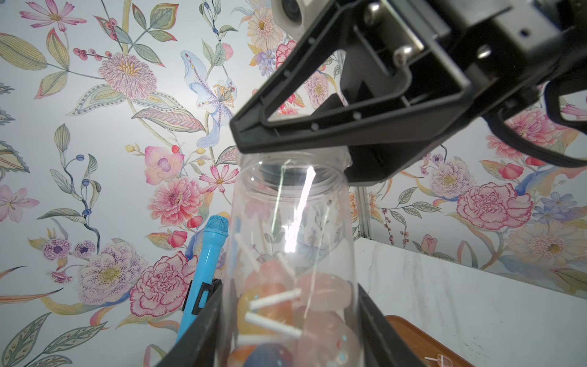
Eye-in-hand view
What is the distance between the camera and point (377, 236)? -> The depth is 35.6 in.
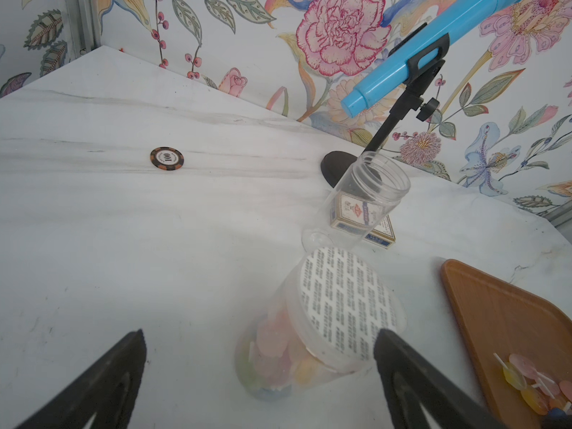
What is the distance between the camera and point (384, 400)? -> The depth is 8.8 in.
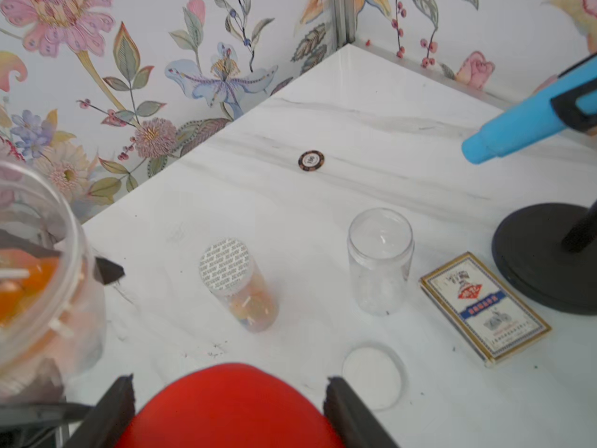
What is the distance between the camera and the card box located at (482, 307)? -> The depth is 13.9 in.
